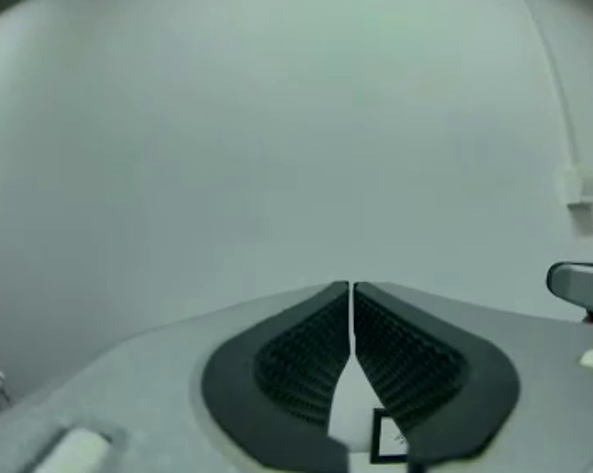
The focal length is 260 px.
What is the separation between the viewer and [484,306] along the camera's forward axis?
1.499 ft

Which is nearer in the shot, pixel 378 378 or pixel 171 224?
pixel 378 378

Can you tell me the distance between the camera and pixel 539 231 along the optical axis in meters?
0.427

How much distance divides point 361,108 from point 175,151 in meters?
0.429

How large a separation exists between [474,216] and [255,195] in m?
0.453

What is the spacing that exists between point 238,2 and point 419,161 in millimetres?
666

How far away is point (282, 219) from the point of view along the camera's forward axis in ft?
1.687

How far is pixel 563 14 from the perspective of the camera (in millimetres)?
360

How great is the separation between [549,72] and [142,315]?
120.2 cm

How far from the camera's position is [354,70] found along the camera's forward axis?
0.489m

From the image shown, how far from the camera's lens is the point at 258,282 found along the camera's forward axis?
522 millimetres

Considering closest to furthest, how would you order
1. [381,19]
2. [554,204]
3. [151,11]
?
1. [554,204]
2. [381,19]
3. [151,11]

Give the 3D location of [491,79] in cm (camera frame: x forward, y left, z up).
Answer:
(43.2, -47.5, 36.5)

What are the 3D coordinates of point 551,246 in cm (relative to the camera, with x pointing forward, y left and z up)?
(42.2, -55.7, -6.5)

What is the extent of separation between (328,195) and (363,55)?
0.349m

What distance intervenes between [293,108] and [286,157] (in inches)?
4.51

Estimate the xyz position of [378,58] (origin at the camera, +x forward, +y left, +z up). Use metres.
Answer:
(0.479, -0.181, 0.409)

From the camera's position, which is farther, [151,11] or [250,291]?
[151,11]

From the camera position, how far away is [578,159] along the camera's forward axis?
1.299 feet

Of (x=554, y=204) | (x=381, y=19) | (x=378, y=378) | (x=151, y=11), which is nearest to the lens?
(x=378, y=378)

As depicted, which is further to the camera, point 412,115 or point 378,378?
point 412,115

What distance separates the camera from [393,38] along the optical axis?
0.471 m

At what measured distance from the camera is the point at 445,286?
1.533 ft
